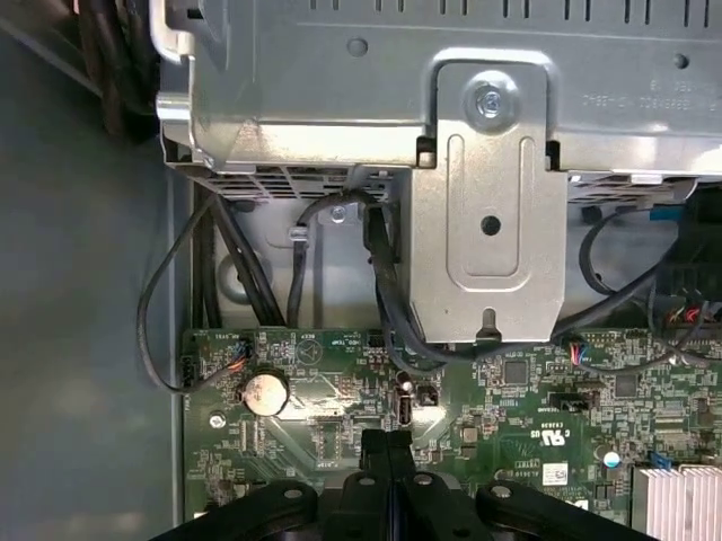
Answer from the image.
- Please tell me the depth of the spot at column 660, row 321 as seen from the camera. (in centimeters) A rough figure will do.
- 22 cm
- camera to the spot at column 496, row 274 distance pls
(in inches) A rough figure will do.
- 5 in
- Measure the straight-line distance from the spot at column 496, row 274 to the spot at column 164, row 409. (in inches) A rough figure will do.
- 6 in
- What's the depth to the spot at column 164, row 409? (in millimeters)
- 197 mm
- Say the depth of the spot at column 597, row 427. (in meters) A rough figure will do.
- 0.23 m
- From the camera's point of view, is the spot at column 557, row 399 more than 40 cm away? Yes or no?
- no
